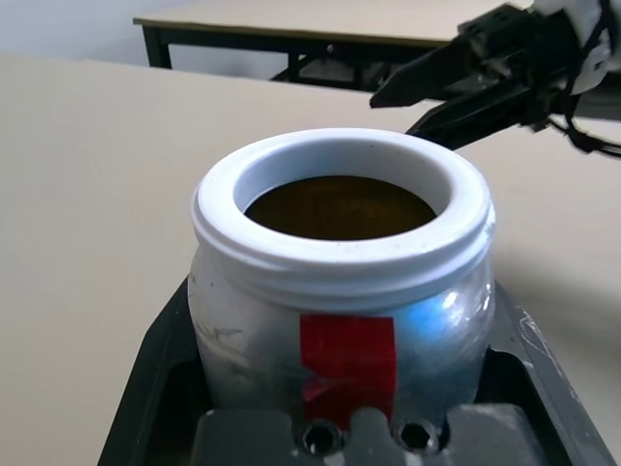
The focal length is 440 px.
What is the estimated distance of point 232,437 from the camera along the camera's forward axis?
0.196ft

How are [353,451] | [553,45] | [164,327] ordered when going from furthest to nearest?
[553,45] > [164,327] > [353,451]

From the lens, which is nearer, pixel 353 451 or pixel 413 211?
pixel 353 451

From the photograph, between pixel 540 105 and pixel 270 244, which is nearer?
pixel 270 244

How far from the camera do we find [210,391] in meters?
0.08

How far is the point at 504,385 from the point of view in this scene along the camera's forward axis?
79mm

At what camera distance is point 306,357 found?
0.216ft

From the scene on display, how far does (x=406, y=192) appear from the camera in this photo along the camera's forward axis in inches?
3.81

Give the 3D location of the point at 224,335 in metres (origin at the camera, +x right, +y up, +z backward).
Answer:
(-0.015, -0.017, -0.073)

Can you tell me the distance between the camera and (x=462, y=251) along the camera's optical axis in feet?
0.24

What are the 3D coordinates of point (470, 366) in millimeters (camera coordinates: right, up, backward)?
(28, -23, -76)

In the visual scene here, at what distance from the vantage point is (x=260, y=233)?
7.0 centimetres

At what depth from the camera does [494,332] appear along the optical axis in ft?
0.27

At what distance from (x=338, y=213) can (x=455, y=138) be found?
0.659 feet

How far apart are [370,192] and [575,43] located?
225 millimetres

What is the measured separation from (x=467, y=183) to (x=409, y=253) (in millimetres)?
26

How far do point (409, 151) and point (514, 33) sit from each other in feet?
0.71
